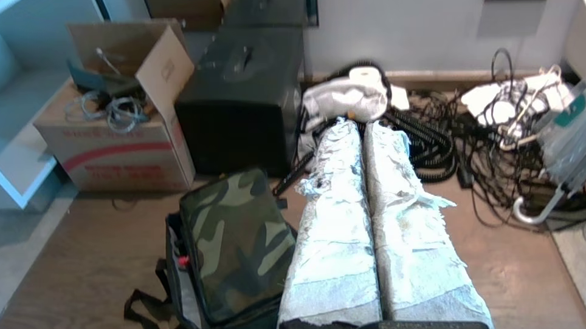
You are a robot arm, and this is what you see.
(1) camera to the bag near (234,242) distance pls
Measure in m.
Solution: I'd estimate 0.726 meters.
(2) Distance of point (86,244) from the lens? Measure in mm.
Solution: Estimated at 967 millimeters.
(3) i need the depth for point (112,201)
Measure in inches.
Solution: Point (112,201) sits about 41.7 inches away.
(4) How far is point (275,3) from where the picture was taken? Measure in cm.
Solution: I'd say 113.4 centimeters.
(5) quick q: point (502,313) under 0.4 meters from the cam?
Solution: no
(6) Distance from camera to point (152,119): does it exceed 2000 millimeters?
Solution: no
